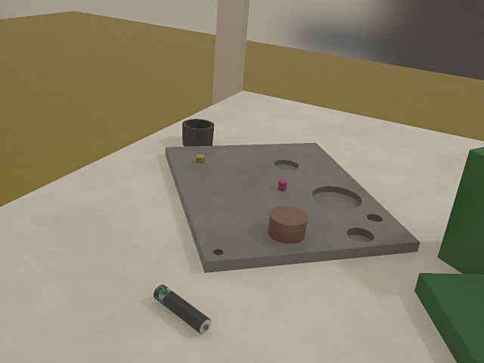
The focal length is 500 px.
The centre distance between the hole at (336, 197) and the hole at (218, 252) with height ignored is 5.7 in.
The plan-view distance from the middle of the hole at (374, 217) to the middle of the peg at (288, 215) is 3.4 in.
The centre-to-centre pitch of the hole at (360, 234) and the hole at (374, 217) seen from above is 1.4 in.
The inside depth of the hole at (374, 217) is 0.2 in.
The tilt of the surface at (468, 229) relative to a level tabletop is 90 deg.
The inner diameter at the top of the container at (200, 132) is 1.2 in.
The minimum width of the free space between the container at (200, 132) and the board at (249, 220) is 0.4 in.
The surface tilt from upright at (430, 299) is 1 deg.
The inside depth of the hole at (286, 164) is 0.2 in.
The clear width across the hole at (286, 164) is 1.0 in.
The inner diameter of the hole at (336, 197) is 1.8 in.
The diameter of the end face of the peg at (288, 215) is 1.2 in.
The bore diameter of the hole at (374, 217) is 0.5 in.
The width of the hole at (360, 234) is 0.9 in.
